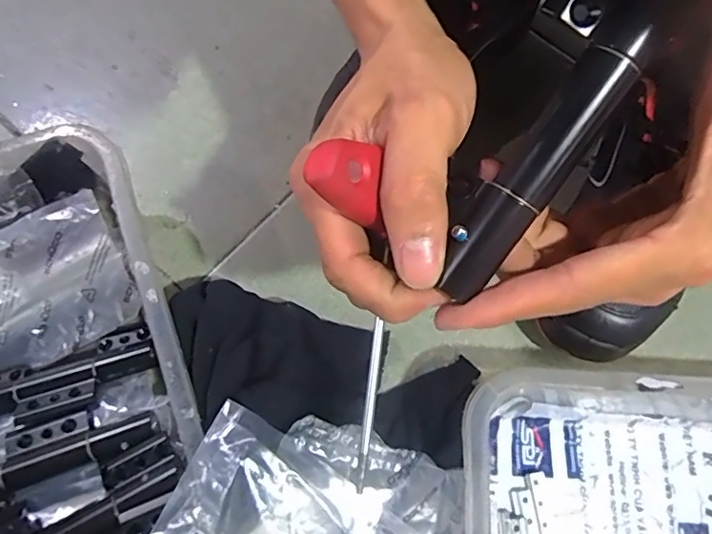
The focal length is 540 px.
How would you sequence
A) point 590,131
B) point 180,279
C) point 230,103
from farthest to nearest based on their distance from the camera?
point 230,103, point 180,279, point 590,131

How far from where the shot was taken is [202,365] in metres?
0.34

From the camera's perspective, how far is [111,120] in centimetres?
47.5

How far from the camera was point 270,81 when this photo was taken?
1.607 feet

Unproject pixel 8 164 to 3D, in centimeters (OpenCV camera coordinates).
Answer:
(-24.7, -7.3, 38.0)

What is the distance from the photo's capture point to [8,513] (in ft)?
1.08

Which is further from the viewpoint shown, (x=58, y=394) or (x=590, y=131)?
(x=58, y=394)

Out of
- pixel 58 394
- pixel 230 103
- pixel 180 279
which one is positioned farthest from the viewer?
pixel 230 103

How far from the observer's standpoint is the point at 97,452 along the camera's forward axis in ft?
1.11

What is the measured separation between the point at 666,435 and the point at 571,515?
9.6 centimetres

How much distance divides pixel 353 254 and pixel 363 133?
0.05 meters

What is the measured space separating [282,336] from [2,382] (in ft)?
0.68

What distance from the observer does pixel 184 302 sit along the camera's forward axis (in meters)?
0.38

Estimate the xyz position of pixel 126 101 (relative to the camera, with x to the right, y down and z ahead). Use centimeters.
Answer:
(-20.7, -14.9, 48.3)

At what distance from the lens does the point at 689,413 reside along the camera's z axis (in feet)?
1.34

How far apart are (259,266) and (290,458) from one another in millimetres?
172

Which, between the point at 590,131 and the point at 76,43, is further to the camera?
the point at 76,43

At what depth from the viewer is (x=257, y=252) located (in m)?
0.44

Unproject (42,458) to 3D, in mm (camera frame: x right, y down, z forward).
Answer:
(-197, 120, 337)

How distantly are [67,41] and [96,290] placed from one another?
26.3 cm

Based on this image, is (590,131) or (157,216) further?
(157,216)

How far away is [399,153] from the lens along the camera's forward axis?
0.19m

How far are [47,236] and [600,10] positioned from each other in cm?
36.4
